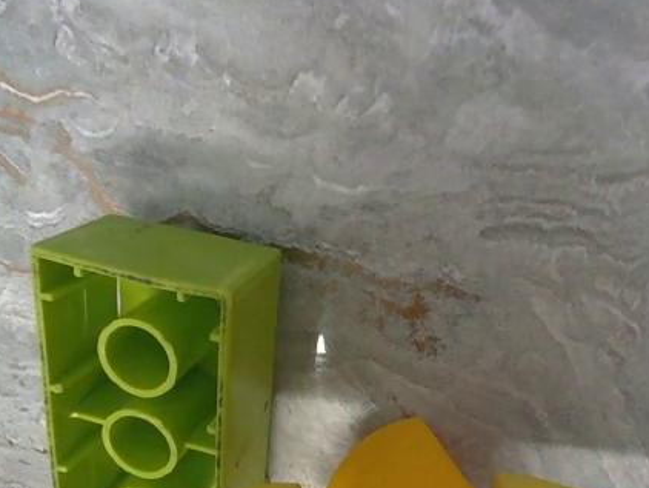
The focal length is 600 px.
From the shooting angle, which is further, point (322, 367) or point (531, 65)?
point (322, 367)

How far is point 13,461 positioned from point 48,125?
0.262ft

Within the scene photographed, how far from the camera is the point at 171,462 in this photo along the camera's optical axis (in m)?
0.097

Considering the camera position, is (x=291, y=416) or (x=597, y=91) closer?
(x=597, y=91)

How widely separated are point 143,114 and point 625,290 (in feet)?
0.274

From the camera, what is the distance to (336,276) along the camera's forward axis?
4.07 inches

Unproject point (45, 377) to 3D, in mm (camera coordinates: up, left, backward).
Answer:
(-21, 43, -97)

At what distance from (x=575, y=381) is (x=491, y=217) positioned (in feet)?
0.103

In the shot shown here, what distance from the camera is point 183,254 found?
3.73 inches

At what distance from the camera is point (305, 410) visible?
0.114m

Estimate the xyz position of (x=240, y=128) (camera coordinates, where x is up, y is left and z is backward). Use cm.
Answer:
(1.9, 1.3, -10.1)

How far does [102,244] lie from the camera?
96 millimetres

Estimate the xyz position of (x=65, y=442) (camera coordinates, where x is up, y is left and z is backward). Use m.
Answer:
(-0.033, 0.043, -0.104)

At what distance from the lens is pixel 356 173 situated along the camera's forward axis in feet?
0.318

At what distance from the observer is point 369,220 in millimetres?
99

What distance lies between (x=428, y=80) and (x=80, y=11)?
5.8cm

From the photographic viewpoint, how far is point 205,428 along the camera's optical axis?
99 mm

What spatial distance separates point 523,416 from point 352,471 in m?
0.031

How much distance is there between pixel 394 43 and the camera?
0.293 feet
